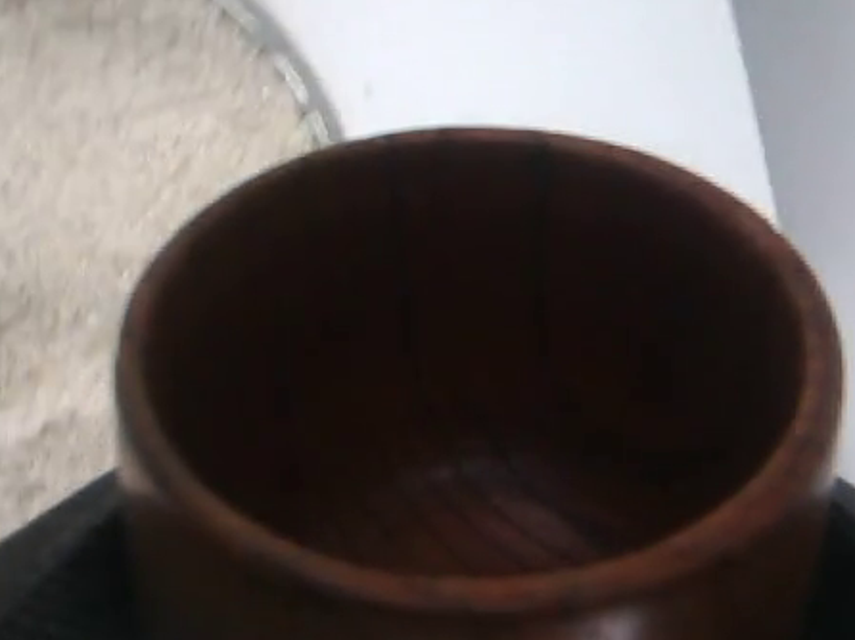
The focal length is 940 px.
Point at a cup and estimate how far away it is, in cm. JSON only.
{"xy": [482, 399], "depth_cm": 13.4}
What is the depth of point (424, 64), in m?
0.370
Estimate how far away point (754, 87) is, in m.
0.563
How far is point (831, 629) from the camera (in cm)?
9.9
